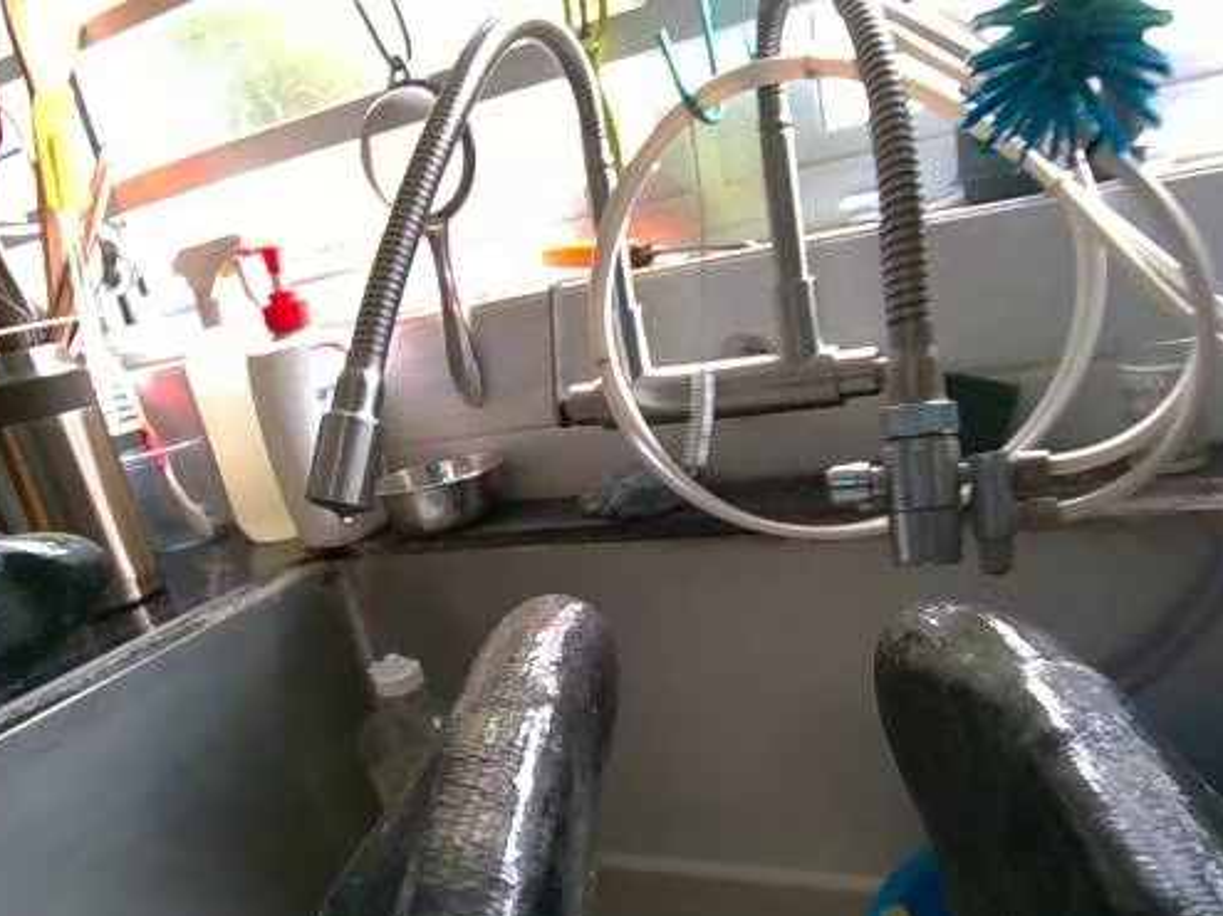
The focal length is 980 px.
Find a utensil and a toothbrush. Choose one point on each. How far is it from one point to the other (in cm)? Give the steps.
Utensil: pixel (434, 496), depth ≈ 60.1 cm
Toothbrush: pixel (1073, 73), depth ≈ 28.6 cm
Offset in the image plane ≈ 27.3 cm
Depth offset = 60.1 - 28.6 = 31.5 cm
Straight-line distance = √(offset in the image plane² + depth offset²) = √(27.3² + 31.5²) = 41.7 cm
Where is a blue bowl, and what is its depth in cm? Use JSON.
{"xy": [914, 890], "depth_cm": 49.2}
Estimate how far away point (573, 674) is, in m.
0.083
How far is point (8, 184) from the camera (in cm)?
64.3
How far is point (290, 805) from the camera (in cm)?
59.5
